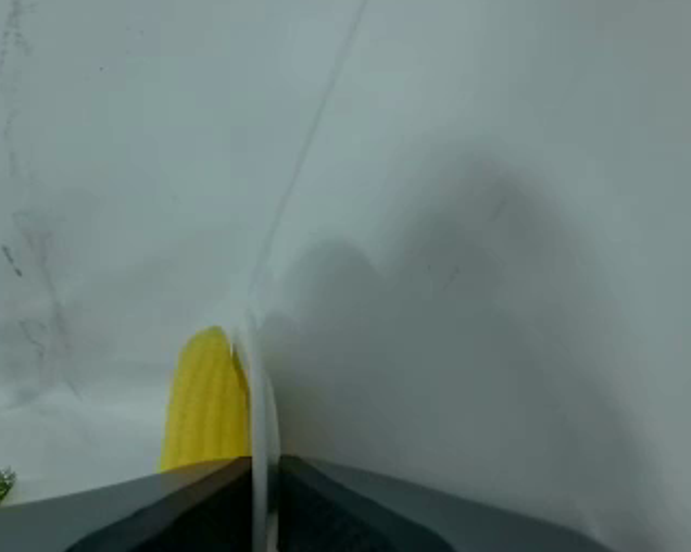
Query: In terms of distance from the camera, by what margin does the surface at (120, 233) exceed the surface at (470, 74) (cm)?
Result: 7.9 cm
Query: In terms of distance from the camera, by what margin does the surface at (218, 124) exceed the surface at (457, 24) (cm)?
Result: 6.2 cm
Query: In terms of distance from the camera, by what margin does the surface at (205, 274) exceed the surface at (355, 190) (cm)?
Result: 7.1 cm
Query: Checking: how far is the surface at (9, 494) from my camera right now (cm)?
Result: 13.8 cm
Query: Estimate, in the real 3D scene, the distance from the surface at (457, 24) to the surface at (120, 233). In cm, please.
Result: 20.5 cm
